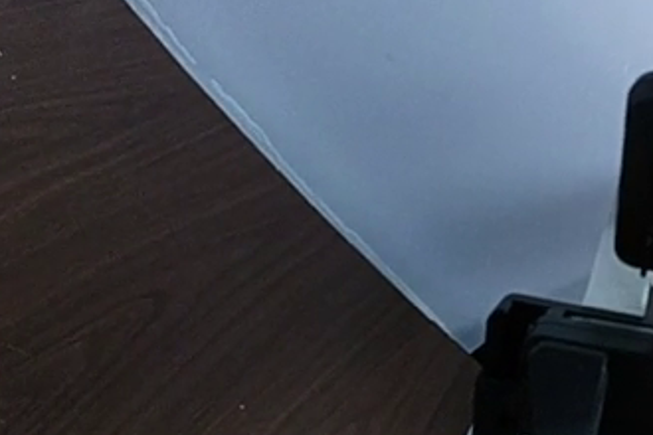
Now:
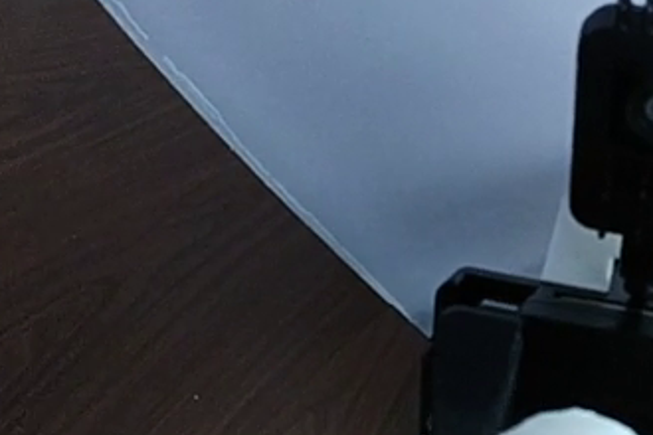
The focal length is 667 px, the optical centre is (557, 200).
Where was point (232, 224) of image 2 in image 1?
[278, 242]
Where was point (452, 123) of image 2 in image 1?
[491, 145]
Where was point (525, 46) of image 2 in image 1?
[562, 70]
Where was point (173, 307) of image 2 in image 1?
[221, 320]
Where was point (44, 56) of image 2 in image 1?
[95, 79]
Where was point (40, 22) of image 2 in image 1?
[91, 46]
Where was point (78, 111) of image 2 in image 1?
[128, 132]
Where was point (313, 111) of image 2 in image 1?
[357, 133]
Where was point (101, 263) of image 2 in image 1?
[152, 278]
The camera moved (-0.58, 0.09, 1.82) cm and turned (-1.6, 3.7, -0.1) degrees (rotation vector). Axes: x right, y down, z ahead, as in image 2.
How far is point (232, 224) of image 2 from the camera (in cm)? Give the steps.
Same point in image 1: (278, 242)
Lens distortion: too large to triangulate
Estimated depth ≈ 57.1 cm
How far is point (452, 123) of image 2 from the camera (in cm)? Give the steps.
Same point in image 1: (491, 145)
Lens distortion: small
Without the rotation = (491, 145) rotated by (1.6, -3.7, 0.1) degrees = (447, 125)
Parallax in x = 447 - 452 = -5 px, too small to triangulate
Estimated depth ≈ 67.2 cm
